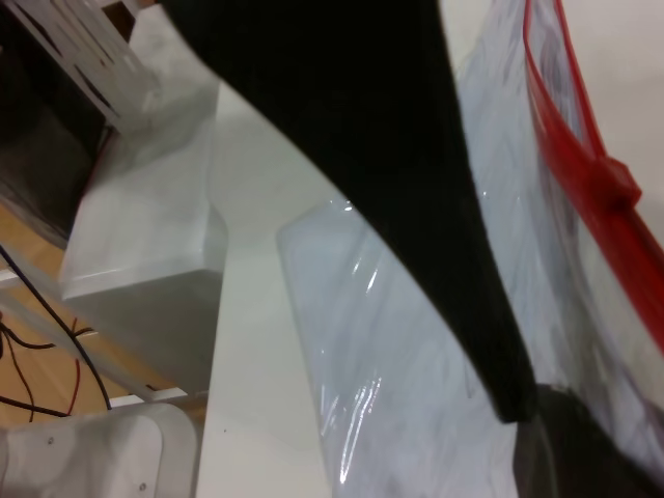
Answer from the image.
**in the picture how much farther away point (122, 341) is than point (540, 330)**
0.885 m

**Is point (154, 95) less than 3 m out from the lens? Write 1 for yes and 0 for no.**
1

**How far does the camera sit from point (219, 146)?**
0.494 m

